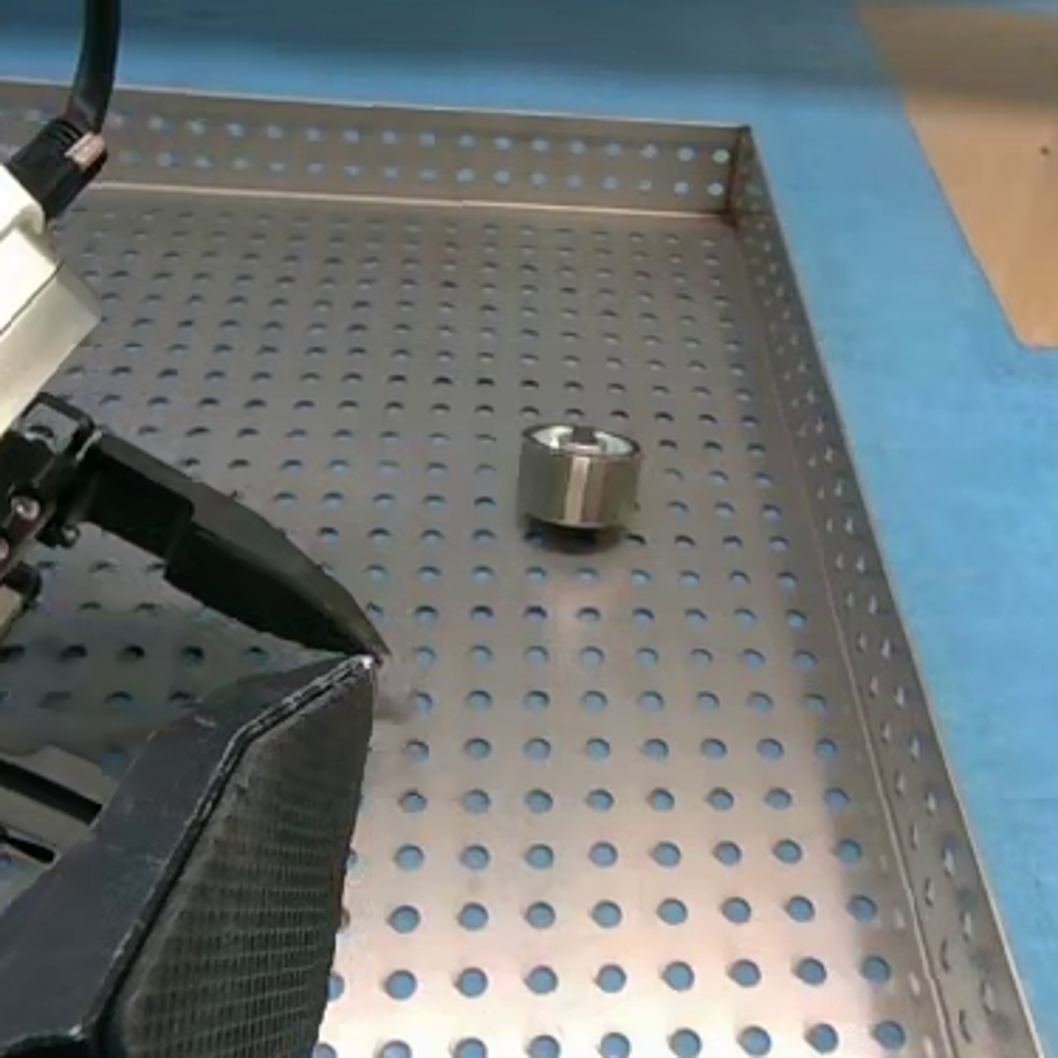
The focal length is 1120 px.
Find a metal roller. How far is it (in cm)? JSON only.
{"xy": [576, 472], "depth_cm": 31.7}
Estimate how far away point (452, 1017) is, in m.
0.23
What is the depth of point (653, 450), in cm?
36.3
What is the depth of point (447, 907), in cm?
25.0
